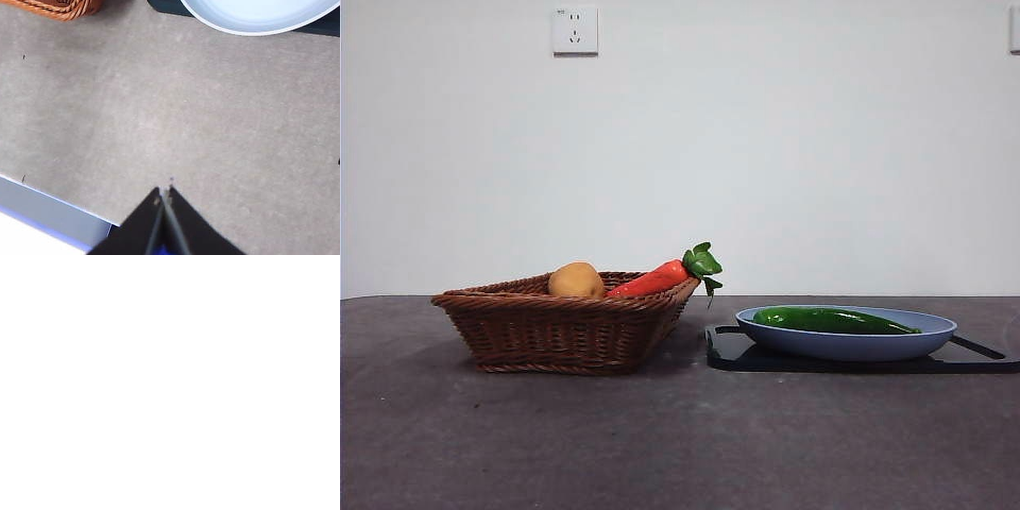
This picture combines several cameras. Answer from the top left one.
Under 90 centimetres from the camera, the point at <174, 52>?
Yep

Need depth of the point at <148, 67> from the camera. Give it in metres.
Approx. 0.409 metres

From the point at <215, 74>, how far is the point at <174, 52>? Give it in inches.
Approx. 2.2 inches

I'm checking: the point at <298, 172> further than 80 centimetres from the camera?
Nope

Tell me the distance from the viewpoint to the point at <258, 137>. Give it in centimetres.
Approx. 35.3 centimetres

